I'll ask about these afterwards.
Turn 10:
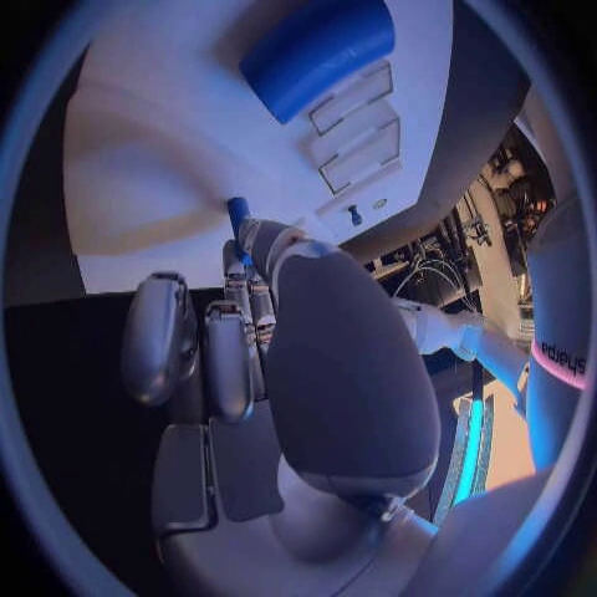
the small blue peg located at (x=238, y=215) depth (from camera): 0.118 m
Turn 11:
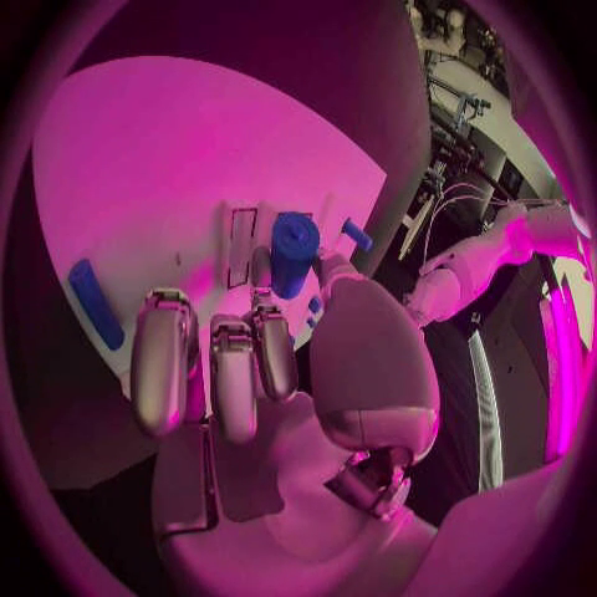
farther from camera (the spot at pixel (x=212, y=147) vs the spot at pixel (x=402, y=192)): the spot at pixel (x=402, y=192)
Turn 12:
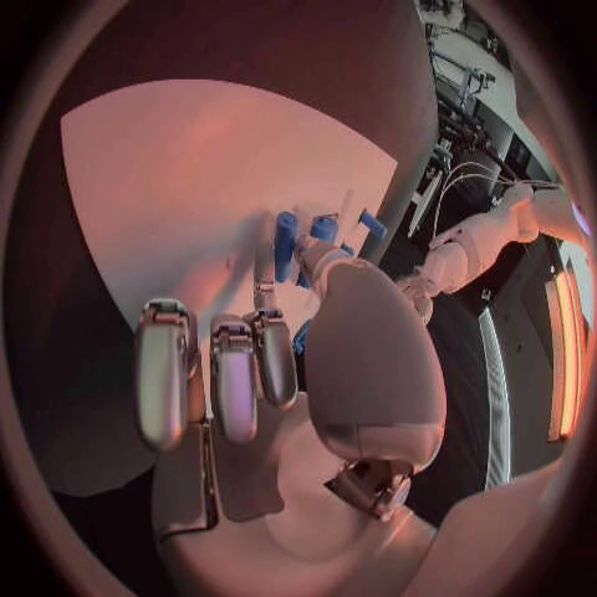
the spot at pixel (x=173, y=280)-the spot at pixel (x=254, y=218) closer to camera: the spot at pixel (x=173, y=280)
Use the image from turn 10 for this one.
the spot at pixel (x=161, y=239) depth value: 0.127 m
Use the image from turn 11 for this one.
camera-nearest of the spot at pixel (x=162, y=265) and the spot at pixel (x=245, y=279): the spot at pixel (x=162, y=265)
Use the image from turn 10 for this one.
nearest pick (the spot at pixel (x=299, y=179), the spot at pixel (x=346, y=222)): the spot at pixel (x=299, y=179)
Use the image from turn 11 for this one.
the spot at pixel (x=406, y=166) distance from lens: 0.300 m
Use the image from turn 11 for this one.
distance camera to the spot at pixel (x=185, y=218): 0.088 m
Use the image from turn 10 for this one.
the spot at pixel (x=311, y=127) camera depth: 0.094 m
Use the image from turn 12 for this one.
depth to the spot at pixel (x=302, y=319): 0.330 m
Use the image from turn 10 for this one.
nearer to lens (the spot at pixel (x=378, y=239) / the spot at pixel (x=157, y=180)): the spot at pixel (x=157, y=180)
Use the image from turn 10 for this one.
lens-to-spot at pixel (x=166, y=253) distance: 0.148 m
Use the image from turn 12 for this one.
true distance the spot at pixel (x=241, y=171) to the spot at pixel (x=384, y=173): 0.260 m
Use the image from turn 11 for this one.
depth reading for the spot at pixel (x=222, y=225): 0.110 m
